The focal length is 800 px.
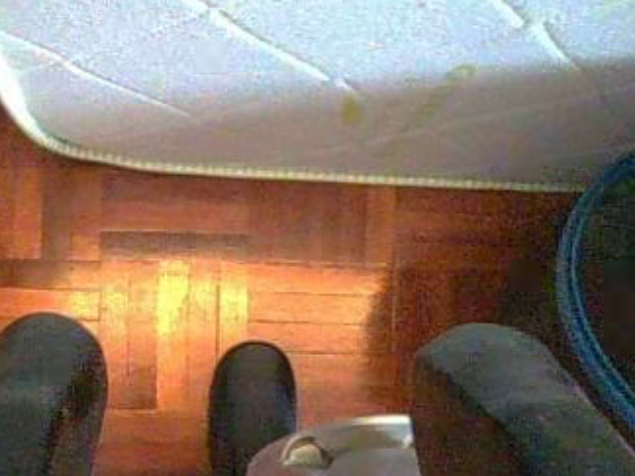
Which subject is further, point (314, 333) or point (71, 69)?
point (314, 333)

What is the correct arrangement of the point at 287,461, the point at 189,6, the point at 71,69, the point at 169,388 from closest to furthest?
the point at 287,461 → the point at 189,6 → the point at 71,69 → the point at 169,388

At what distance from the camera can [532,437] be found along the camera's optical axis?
0.252 feet

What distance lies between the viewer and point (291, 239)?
676mm

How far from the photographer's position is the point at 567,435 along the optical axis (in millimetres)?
77

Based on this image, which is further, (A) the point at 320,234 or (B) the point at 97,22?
(A) the point at 320,234

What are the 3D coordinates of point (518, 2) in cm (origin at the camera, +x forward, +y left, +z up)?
(40.0, -9.1, 10.8)

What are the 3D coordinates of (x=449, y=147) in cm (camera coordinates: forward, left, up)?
(62.1, -9.5, 6.5)

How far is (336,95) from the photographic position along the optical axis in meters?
0.503

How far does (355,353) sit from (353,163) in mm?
155

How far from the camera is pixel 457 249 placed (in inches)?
27.22

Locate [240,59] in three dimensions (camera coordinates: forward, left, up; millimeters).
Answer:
(451, 44, 98)

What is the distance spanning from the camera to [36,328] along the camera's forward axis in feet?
0.304

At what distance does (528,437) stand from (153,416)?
59.2 cm

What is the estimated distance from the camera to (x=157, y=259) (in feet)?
2.154

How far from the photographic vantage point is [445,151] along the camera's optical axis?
2.075 ft

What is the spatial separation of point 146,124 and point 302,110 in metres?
0.110

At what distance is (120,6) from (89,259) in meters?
0.305

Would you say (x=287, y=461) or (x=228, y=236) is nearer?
(x=287, y=461)

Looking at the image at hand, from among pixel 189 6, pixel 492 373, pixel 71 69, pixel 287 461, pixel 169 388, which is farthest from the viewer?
pixel 169 388

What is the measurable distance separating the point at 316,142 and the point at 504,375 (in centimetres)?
52.3

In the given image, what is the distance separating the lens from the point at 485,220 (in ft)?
2.295

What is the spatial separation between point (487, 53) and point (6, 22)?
251 mm
